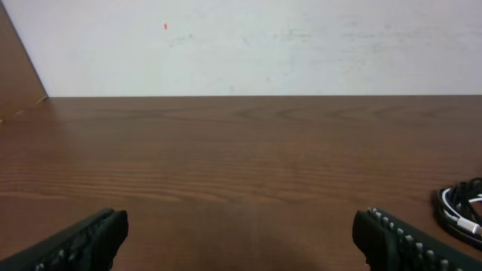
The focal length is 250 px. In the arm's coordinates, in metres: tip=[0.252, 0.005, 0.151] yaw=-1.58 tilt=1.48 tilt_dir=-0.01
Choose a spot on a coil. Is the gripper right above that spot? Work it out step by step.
Coil: at (459, 207)
Going straight down, the gripper lands: below the image
Offset right in the image ≈ 0.252 m
Offset up in the image ≈ 0.136 m
Image right, in the arm's axes = (cos(yaw), sin(yaw)) = (cos(-1.58), sin(-1.58)) = (-0.009, -1.000)
Image up, in the arm's axes = (-sin(yaw), cos(yaw)) = (1.000, -0.009)
Move = offset right × image right + offset up × image up = 0.252 × (-0.009, -1.000) + 0.136 × (1.000, -0.009) = (0.134, -0.253) m
Target = tip + move = (0.252, 0.005) + (0.134, -0.253) = (0.386, -0.248) m
Distance to move = √(0.134² + (-0.253)²) = 0.286 m
Lined up (within 0.02 m)? 0.286 ≥ 0.02, so no
